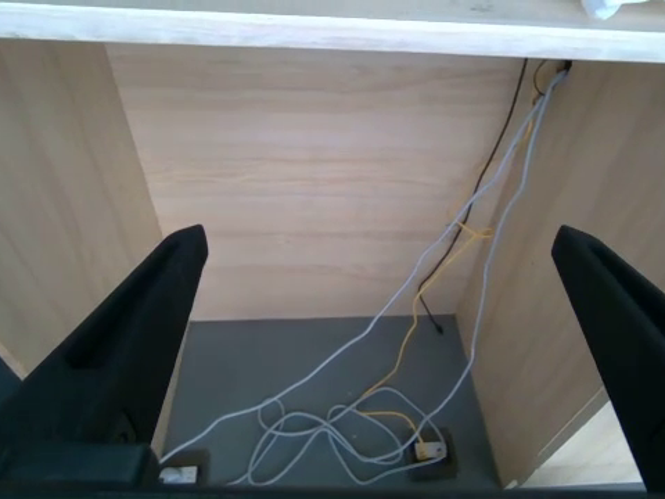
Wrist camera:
From where the picture was taken, the spot at (498,24) is about twenty-eight centimetres away.
Of the two, the spot at (112,237) and the spot at (286,272), the farther is the spot at (286,272).
The distance between the lens and the spot at (324,422) is one hundred nine centimetres.
Measured from the camera, the spot at (316,330) is one hundred twenty-five centimetres away.
